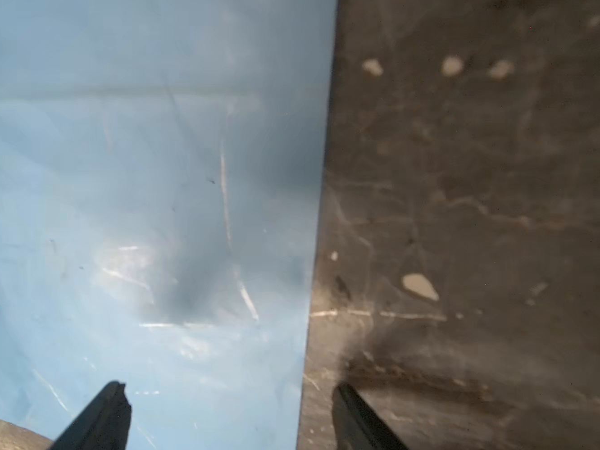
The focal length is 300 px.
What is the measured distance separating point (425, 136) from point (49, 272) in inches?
5.12

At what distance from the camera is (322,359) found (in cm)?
10.1

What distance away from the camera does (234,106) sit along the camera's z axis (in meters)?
0.07

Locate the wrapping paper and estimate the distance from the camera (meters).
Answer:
(119, 165), 0.077 meters

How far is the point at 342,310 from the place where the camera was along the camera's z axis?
0.299 ft

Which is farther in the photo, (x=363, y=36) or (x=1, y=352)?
(x=1, y=352)

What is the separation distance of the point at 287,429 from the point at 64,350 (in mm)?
107

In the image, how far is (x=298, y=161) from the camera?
0.07 meters

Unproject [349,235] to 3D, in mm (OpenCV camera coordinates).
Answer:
(11, 3, 81)

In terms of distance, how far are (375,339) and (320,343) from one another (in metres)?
0.02

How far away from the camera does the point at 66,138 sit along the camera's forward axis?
7.4 cm

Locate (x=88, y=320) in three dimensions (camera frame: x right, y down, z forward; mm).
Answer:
(-88, 37, 110)

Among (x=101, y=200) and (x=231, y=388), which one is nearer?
(x=101, y=200)

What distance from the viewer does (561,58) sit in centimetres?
6.1

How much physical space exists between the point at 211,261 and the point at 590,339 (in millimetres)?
92

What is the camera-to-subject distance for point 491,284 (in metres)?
0.08

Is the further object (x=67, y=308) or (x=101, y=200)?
(x=67, y=308)

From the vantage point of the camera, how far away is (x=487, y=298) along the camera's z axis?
3.27 inches
